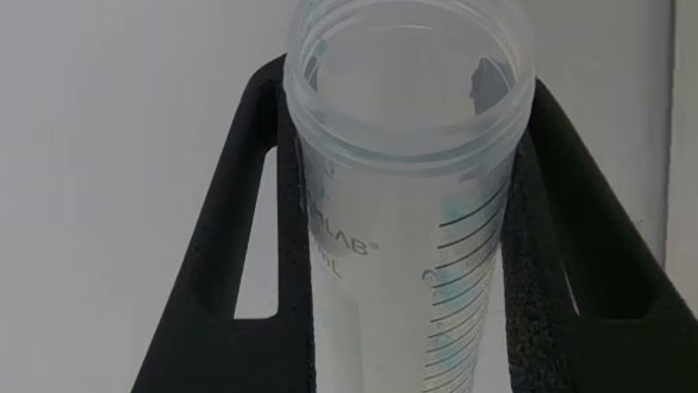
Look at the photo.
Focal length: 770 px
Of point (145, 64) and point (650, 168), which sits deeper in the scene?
Point (650, 168)

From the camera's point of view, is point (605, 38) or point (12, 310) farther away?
Point (605, 38)

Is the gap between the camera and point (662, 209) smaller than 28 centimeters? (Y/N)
N

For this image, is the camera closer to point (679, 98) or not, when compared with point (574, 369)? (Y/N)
N

